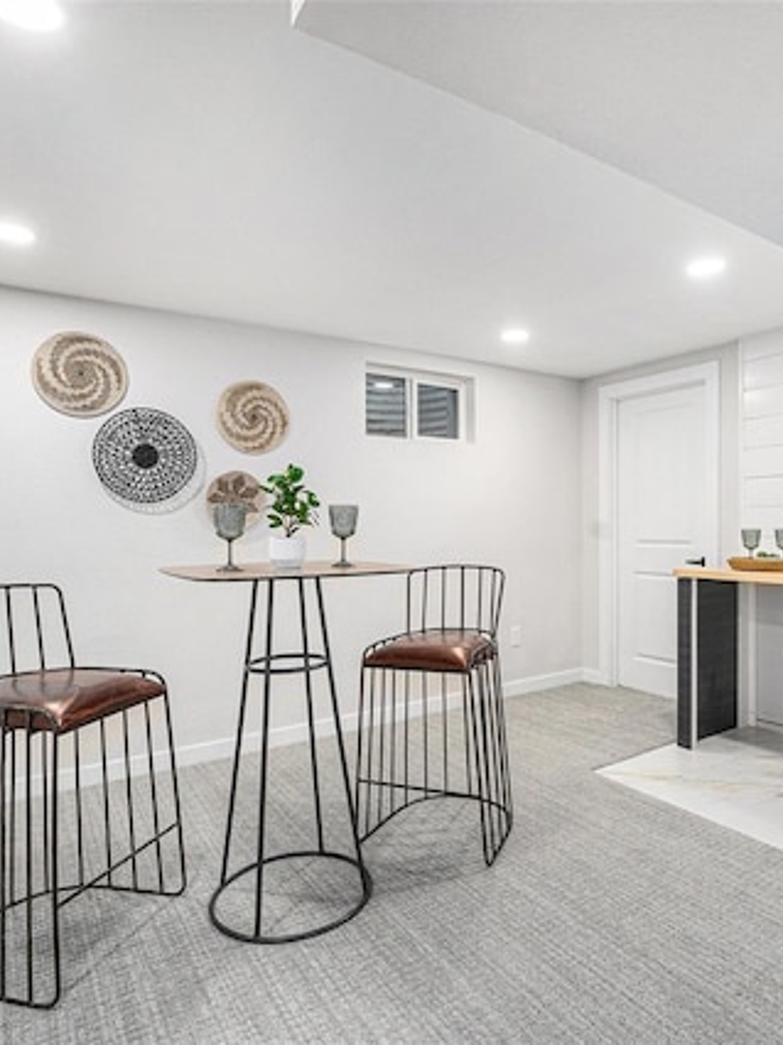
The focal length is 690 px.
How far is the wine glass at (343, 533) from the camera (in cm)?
225.4
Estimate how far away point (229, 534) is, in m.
2.145
